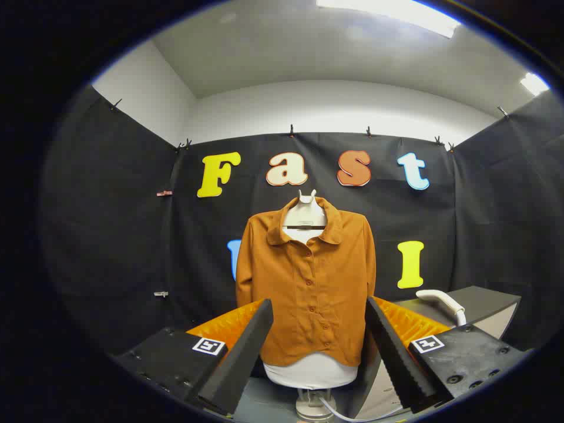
Taking depth into account, what's the distance between the white garment steamer seen at (441, 300) and the orange-brown buttoned shirt seen at (308, 288)?
=> About 42.6 cm.
For this image, determine the depth of the white garment steamer seen at (441, 300).
=> About 37.1 cm.
Estimate the camera's range to the point at (381, 195).
=> About 97.3 cm.
If you stretched a string from the point at (249, 220) straight to the point at (381, 195), how long would it be?
=> About 75.5 cm.
How distant is the point at (433, 212) from the point at (412, 130)?
=> About 86.6 cm.
Does the point at (343, 228) lie beyond 95 cm of the camera?
=> No.
Camera-to-orange-brown buttoned shirt seen at (308, 288) range?
=> About 50.0 cm.
